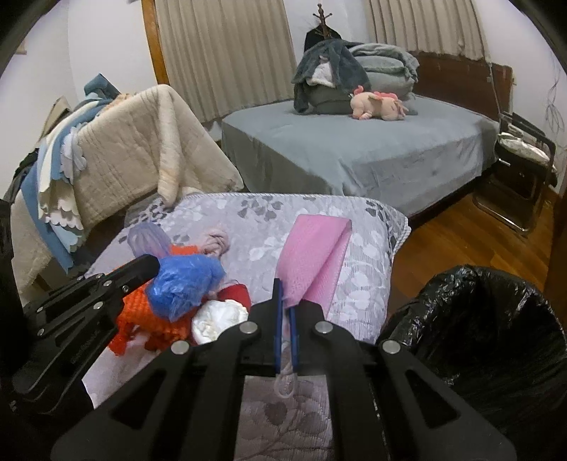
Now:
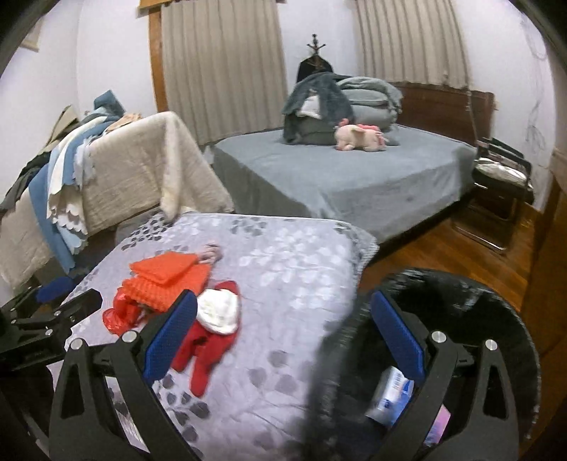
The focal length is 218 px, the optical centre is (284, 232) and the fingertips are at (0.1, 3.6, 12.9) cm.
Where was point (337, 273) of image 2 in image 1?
[374, 269]
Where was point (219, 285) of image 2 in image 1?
[224, 291]
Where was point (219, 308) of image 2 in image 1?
[222, 329]
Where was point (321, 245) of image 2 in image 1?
[350, 231]
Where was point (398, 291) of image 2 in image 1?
[450, 297]
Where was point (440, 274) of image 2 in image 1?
[492, 273]
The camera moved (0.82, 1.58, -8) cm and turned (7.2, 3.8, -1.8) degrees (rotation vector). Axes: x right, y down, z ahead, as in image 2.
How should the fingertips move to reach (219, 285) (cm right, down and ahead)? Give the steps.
Match in image 1: (224, 291)
Lens distortion: small
Without the rotation = (224, 291) rotated by (-7.2, -3.8, 1.8) degrees = (203, 321)
Parallax in y = 321 - 285 = 36 px
Pixels from centre = 321 - 232 = 89 px
Depth = (focal length * move down - pixels from centre * move ahead) / parallax = (218 * 1.58 - 89 * (-8)) / 36 = (344.44 - (-712)) / 36 = 1056.44 / 36 = 29.3 cm
Right of the camera: about -9.2 cm
Down from the camera: about 7.5 cm
Offset = (right, down, depth) - fingertips = (-9.2, 7.5, 29.3) - (0.1, 3.6, 12.9) = (-9.3, 3.9, 16.4) cm
Is that point where the fingertips would close? no
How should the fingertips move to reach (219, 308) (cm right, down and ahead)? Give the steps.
Match in image 1: (222, 329)
Lens distortion: noticeable, but triangulation still works here
Without the rotation = (222, 329) rotated by (-7.2, -3.8, 1.8) degrees = (197, 364)
Parallax in y = 364 - 308 = 56 px
Pixels from centre = 364 - 232 = 132 px
Depth = (focal length * move down - pixels from centre * move ahead) / parallax = (218 * 1.58 - 132 * (-8)) / 56 = (344.44 - (-1056)) / 56 = 1400.44 / 56 = 25.0 cm
Right of the camera: about -8.0 cm
Down from the camera: about 9.5 cm
Offset = (right, down, depth) - fingertips = (-8.0, 9.5, 25.0) - (0.1, 3.6, 12.9) = (-8.1, 5.9, 12.1) cm
Is that point where the fingertips would close? no
